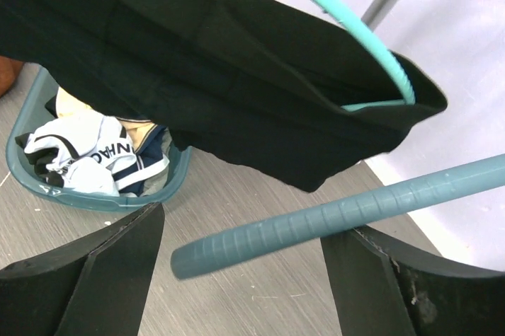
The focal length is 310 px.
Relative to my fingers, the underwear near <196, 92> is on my left.
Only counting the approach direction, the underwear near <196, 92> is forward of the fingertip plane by 122 mm.
